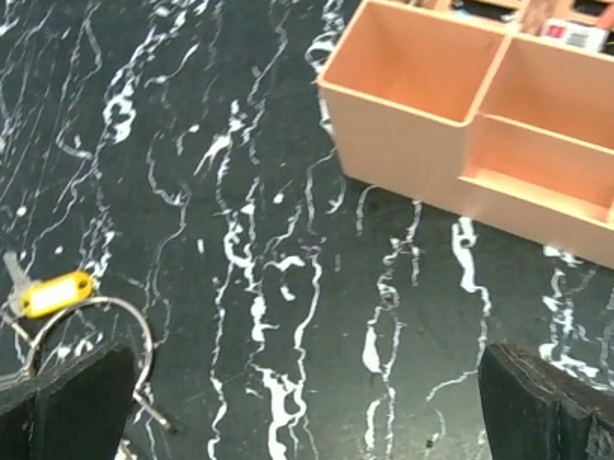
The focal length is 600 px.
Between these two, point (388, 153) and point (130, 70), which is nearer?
point (388, 153)

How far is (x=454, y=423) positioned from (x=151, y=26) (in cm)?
38.1

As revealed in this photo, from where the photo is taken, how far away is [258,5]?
48.1 centimetres

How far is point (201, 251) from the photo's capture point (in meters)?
0.389

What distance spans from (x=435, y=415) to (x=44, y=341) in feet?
0.817

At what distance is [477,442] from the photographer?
0.301 meters

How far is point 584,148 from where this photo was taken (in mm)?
296

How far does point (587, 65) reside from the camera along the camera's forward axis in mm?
294

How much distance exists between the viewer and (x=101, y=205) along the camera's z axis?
1.384ft

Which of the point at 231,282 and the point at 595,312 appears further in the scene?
the point at 231,282

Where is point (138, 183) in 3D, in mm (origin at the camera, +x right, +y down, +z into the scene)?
(-117, -32, 425)

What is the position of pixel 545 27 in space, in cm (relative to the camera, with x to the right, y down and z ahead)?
(15.6, -13.1, 39.1)

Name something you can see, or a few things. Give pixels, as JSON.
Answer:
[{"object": "keyring", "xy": [103, 314]}]

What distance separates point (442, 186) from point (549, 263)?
0.253 ft

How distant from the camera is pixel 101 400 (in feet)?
0.415

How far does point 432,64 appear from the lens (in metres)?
0.349

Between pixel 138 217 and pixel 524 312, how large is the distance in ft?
0.845

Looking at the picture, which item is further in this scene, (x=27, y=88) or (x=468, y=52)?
(x=27, y=88)
